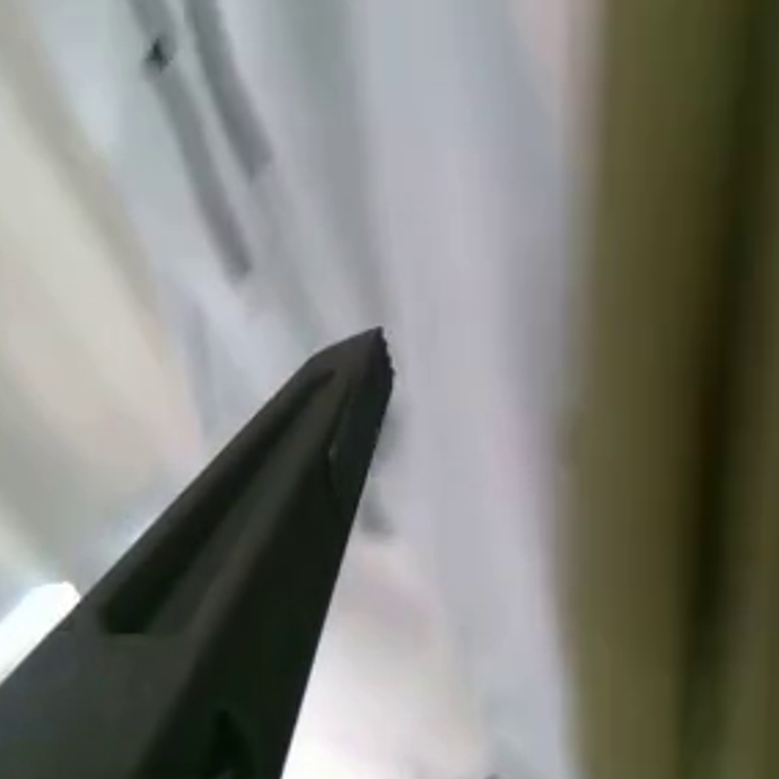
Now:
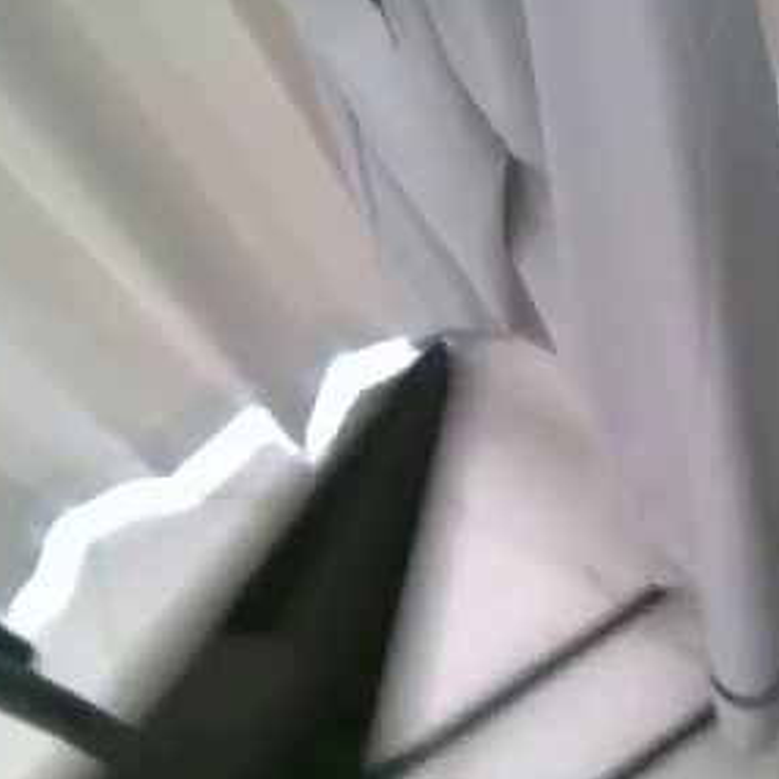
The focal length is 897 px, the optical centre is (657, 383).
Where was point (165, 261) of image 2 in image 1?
out of view
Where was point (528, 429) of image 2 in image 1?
[358, 613]
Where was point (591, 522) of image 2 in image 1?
[423, 716]
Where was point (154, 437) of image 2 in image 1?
out of view
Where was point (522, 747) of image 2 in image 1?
out of view
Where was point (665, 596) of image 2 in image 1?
out of view
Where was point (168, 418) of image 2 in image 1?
out of view
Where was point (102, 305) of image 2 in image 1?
out of view
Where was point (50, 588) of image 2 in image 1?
out of view
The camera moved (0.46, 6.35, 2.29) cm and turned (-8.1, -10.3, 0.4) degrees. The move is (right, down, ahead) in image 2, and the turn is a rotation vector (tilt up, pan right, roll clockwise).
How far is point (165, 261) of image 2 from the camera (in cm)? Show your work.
Match in image 1: out of view, so can't triangulate
Depth by eye ≈ 102.5 cm
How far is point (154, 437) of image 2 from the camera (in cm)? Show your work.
Match in image 1: out of view, so can't triangulate
Depth by eye ≈ 114.2 cm
